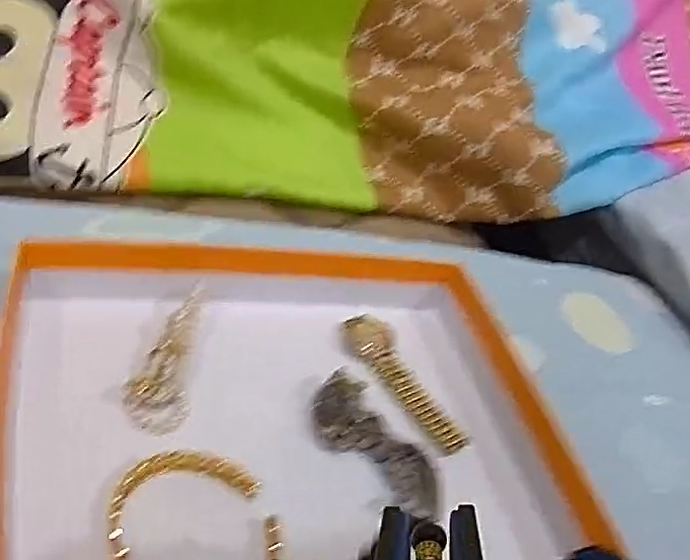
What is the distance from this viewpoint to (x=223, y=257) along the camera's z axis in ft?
0.869

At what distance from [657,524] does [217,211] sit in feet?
0.974

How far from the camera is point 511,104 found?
16.83 inches

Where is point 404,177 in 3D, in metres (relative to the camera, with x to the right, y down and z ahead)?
(0.041, -0.072, 0.433)

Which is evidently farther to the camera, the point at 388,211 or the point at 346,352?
the point at 388,211

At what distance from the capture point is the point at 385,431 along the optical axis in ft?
0.776

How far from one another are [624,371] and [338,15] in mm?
288

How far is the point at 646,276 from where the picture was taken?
16.80 inches

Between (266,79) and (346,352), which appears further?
(266,79)

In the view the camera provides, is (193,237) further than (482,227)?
No

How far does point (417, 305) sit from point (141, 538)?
179mm

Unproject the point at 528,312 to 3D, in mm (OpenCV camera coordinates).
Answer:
(104, 17, 344)

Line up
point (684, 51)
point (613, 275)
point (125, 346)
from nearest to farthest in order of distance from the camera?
1. point (125, 346)
2. point (613, 275)
3. point (684, 51)

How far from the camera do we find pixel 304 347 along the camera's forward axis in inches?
10.66

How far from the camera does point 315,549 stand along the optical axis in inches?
7.78

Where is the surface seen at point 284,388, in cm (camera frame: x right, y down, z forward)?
(-2.5, 4.3, 25.1)

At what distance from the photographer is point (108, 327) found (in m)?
0.245

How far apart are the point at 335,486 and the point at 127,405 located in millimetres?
84

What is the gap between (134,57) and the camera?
1.168 feet

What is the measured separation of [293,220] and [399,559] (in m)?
0.315

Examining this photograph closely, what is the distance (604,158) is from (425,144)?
0.488 ft

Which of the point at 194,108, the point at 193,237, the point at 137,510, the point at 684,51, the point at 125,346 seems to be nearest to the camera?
the point at 137,510

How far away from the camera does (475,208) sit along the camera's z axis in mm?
437
